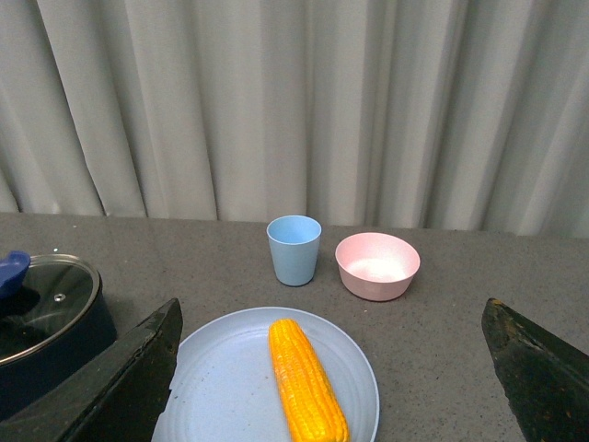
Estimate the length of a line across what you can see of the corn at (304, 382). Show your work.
Real span ~ 4.8 cm
Endpoints: (279, 390), (327, 376)
Span in pixels = sqrt((327 - 279)**2 + (390 - 376)**2) = 50 px
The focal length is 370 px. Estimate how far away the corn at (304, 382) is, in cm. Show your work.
Distance = focal length * real span / span in pixels = 370 * 4.8 / 50 = 35.5 cm
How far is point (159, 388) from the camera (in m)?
0.086
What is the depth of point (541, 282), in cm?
54.6
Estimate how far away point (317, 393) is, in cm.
33.4
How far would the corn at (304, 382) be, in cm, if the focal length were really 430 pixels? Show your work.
Distance = focal length * real span / span in pixels = 430 * 4.8 / 50 = 41.3 cm
